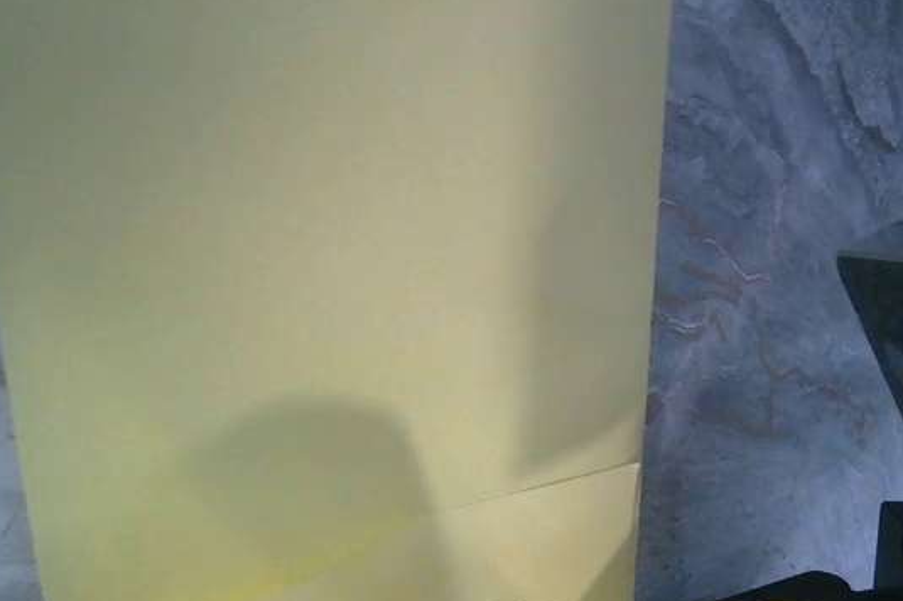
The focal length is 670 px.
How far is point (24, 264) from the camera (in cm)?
7.0
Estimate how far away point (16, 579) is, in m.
0.073
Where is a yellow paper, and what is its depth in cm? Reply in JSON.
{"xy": [321, 242], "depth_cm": 9.0}
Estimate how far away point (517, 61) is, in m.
0.106
